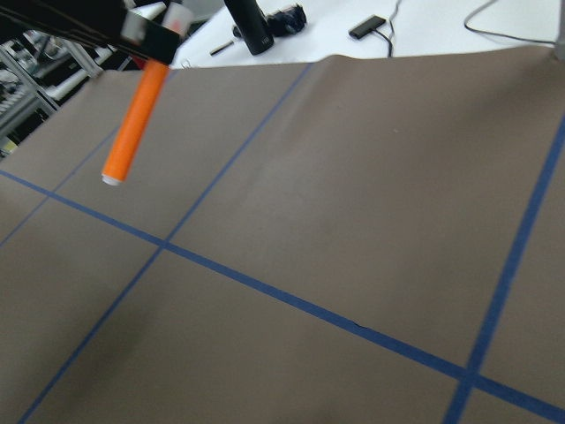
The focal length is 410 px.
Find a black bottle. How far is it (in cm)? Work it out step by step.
Position in the image: (248, 17)
Endpoints: (238, 28), (263, 16)
Size in pixels = √((263 − 238)² + (28 − 16)²) = 28 px
True size ≈ 5.4 cm
Distance from the camera = focal length × true size / size in pixels = 410 × 5.4 / 28 = 79.1 cm
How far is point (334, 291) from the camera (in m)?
0.382
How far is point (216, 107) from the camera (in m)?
0.609
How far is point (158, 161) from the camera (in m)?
0.599
